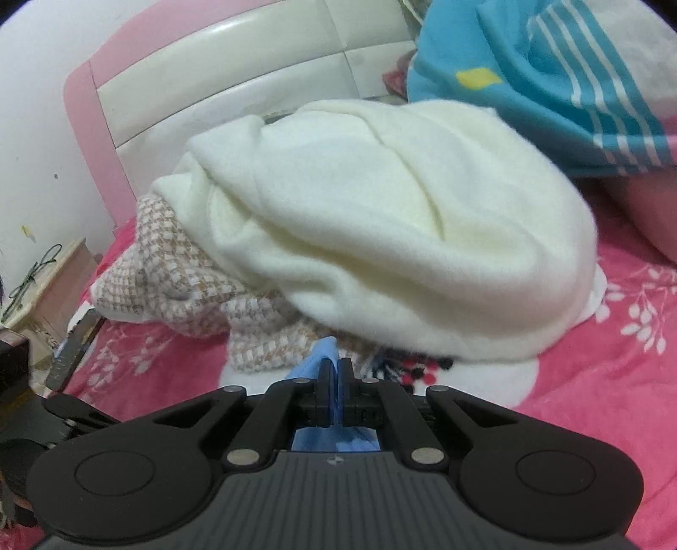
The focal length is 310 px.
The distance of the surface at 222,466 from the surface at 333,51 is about 0.873 metres.
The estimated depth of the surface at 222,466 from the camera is 0.056 metres.
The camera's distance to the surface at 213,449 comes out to 0.067 metres.
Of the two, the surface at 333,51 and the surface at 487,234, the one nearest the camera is the surface at 487,234.
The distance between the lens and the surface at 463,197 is 0.164 metres.
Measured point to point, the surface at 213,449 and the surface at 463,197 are 0.166 metres apart.
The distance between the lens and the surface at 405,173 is 0.181 metres.
